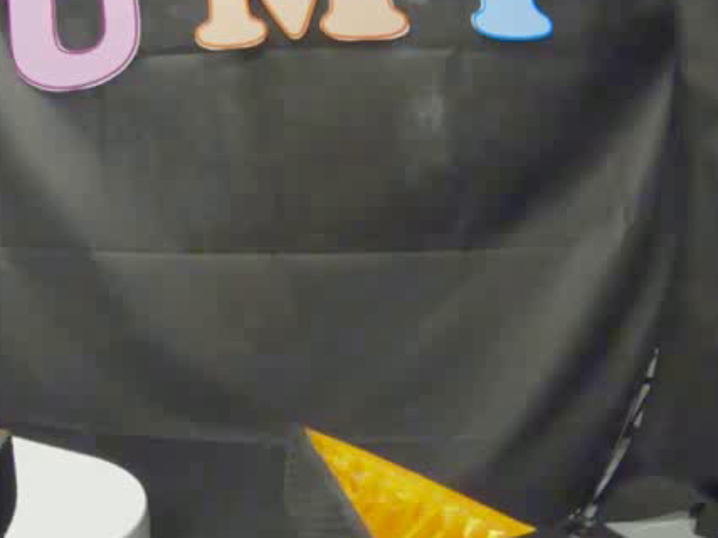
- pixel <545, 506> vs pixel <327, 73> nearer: pixel <327, 73>
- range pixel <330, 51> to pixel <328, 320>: 48.0 cm
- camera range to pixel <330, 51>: 79.3 cm
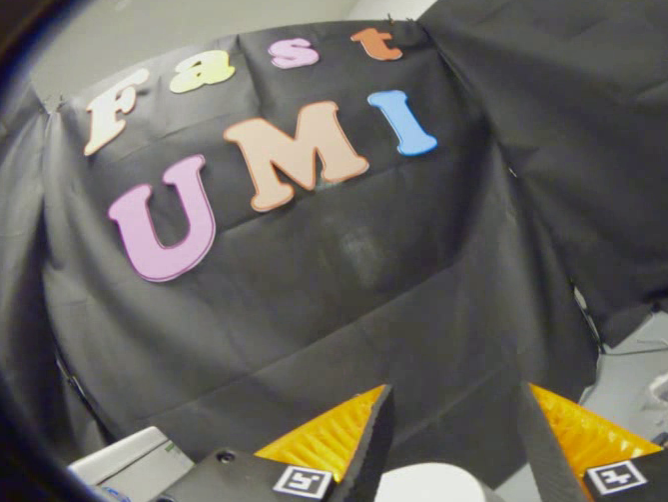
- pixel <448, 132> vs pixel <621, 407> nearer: pixel <621, 407>
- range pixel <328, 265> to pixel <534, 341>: 64.0 cm
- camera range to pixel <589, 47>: 56.8 cm
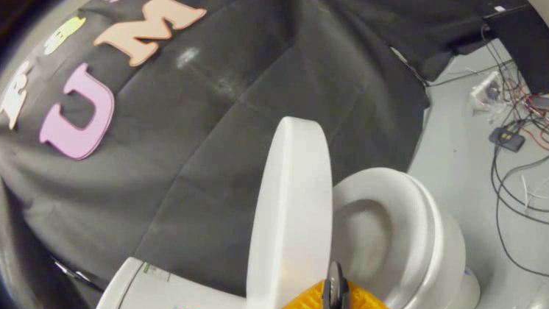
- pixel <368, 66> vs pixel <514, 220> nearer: pixel <514, 220>
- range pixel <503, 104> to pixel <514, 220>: 44.4 cm
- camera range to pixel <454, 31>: 69.6 cm
